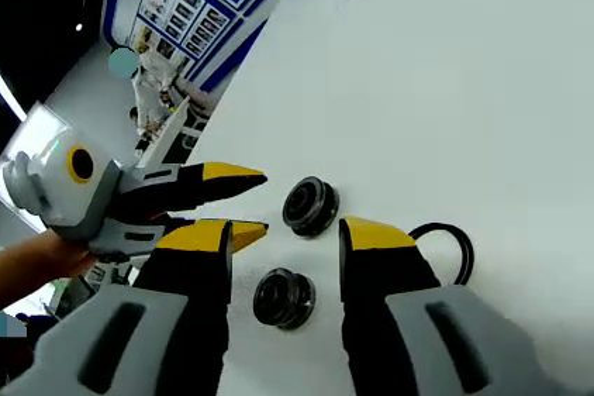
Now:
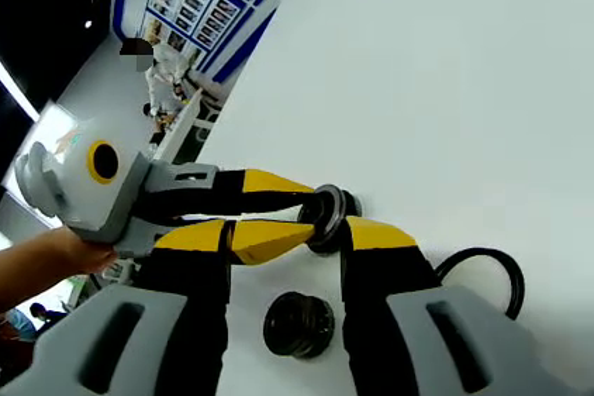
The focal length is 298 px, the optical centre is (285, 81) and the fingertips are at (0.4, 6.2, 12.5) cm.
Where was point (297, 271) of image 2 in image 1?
[282, 251]
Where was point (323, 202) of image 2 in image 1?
[306, 191]
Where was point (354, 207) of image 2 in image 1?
[332, 197]
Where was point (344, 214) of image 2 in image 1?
[325, 203]
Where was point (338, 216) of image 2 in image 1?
[319, 203]
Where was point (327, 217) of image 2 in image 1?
[309, 204]
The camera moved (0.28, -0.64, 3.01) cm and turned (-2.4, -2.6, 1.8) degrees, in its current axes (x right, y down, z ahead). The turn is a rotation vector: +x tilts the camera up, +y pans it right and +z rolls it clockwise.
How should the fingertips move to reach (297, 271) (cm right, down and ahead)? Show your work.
In image 1: (282, 251)
Lens distortion: too large to triangulate
Estimated depth ≈ 17.6 cm
Right of the camera ≈ 0.8 cm
Down from the camera ≈ 13.1 cm
Offset = (right, down, depth) - fingertips = (0.8, 13.1, 17.6) - (0.4, 6.2, 12.5) = (0.4, 6.9, 5.1) cm
Between the fingers? no
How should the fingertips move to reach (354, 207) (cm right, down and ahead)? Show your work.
In image 1: (332, 197)
Lens distortion: too large to triangulate
Estimated depth ≈ 16.4 cm
Right of the camera ≈ 4.1 cm
Down from the camera ≈ 7.6 cm
Offset = (right, down, depth) - fingertips = (4.1, 7.6, 16.4) - (0.4, 6.2, 12.5) = (3.7, 1.4, 3.9) cm
Between the fingers? no
